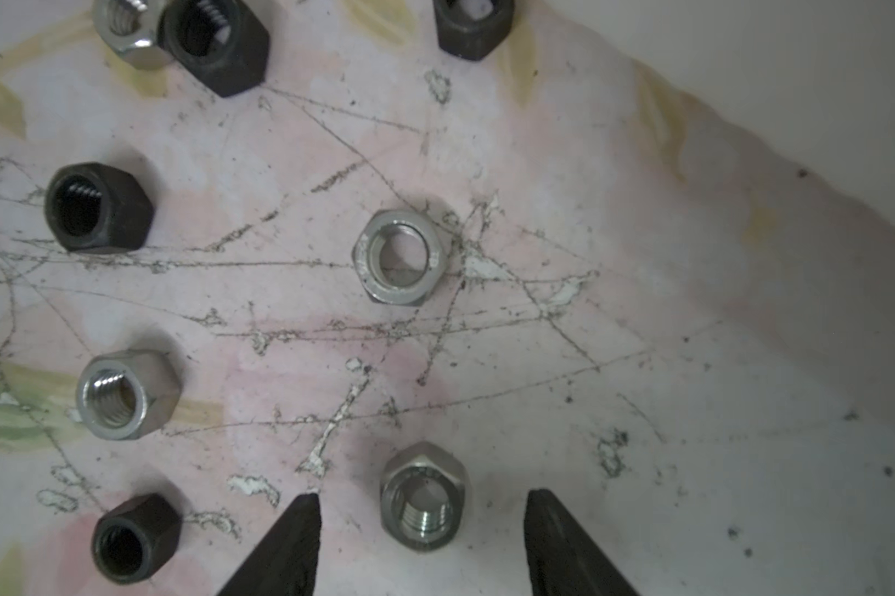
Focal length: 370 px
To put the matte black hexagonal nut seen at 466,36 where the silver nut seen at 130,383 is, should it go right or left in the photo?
left
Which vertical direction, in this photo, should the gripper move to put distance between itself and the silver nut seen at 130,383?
down
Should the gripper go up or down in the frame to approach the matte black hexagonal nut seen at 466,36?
up
